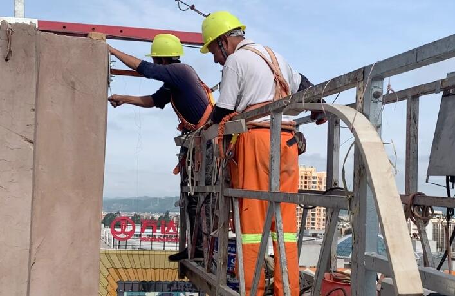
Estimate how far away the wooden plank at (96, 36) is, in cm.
324.8
